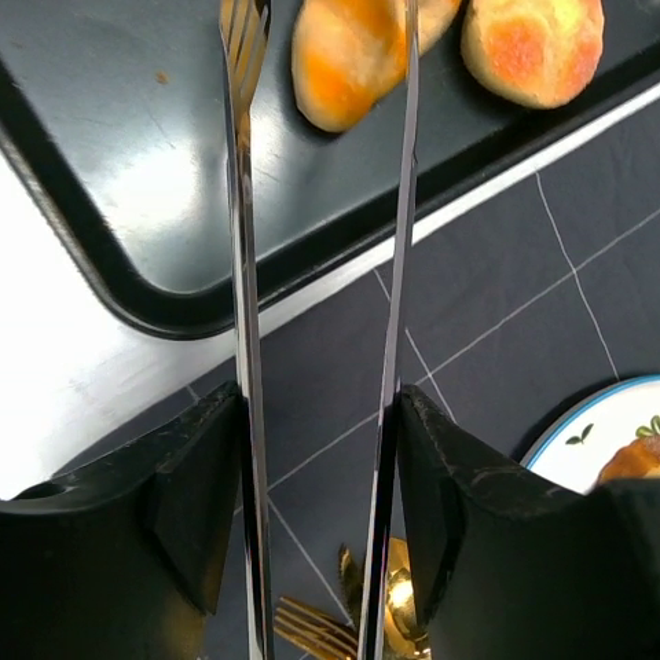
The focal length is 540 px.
Query: Describe the round bun's position with the gripper's fingertips as the reference point: three values x, y, z in centimeters, camera axes x right, y down, z forward.
Result: (8.8, -14.0, 7.5)
Query: Relative to the gripper's fingertips, what are the x, y and z of the long roll? Camera axes x right, y down, z forward; units centimeters.
Result: (1.0, -12.1, 5.5)
